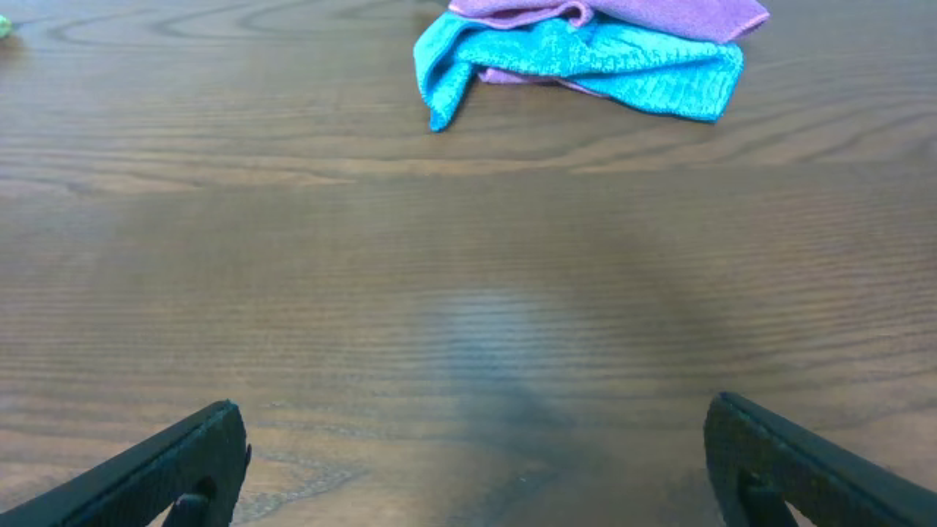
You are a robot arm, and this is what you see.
- the blue cloth at 587,59 offset from the fingertips along pointing direction: 0.283 metres
- the blue cloth at 587,59 L-R distance from jaws: right by 0.083 metres
- Image up/down needed from the gripper's centerline for the blue cloth at 587,59: up
